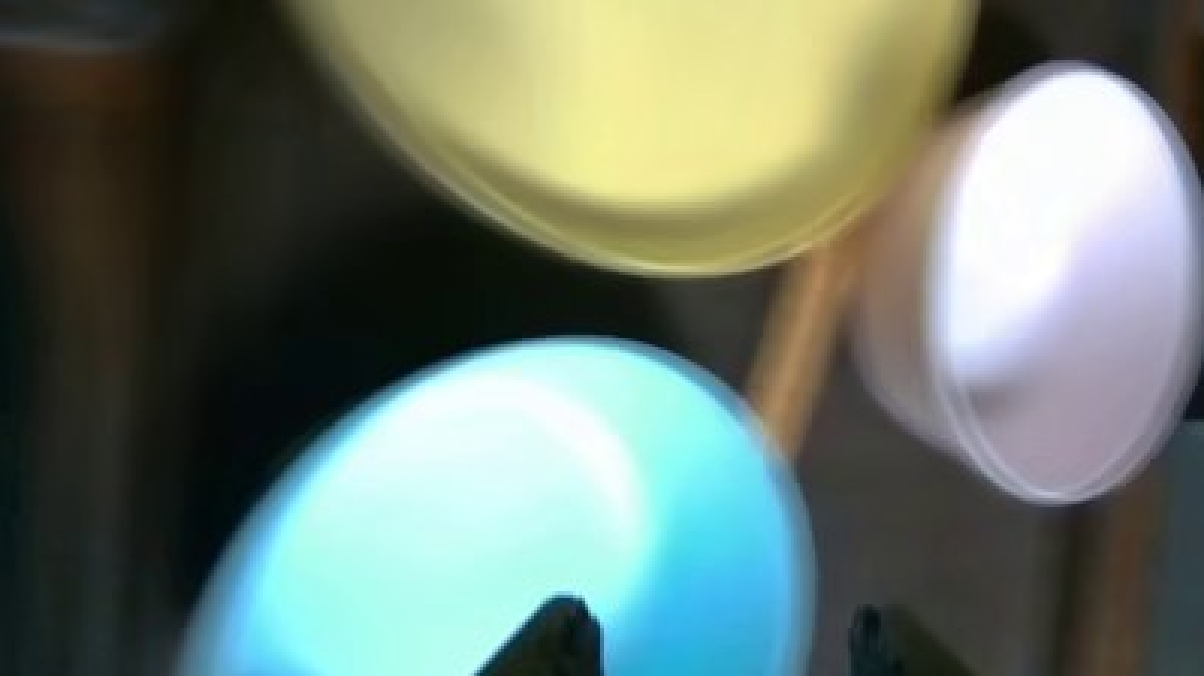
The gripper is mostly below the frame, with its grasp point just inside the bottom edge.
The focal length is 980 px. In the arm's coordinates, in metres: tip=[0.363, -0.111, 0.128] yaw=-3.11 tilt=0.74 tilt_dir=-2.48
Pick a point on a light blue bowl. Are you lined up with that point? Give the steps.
Light blue bowl: pixel (556, 469)
Going straight down, the gripper lands at: (329, 437)
Gap right in the image ≈ 0.051 m
Gap up in the image ≈ -0.012 m
Image right, in the arm's axes = (cos(yaw), sin(yaw)) = (cos(-3.11), sin(-3.11)) = (-1.000, -0.032)
Image up, in the arm's axes = (-sin(yaw), cos(yaw)) = (0.032, -1.000)
Move = gap right · image right + gap up · image up = 0.051 · (-1.000, -0.032) + (-0.012) · (0.032, -1.000) = (-0.051, 0.010) m
Target = tip + move = (0.363, -0.111) + (-0.051, 0.010) = (0.312, -0.101) m
Distance to move = √((-0.051)² + 0.010²) = 0.052 m
Lined up (within 0.02 m)? 0.052 ≥ 0.02, so no
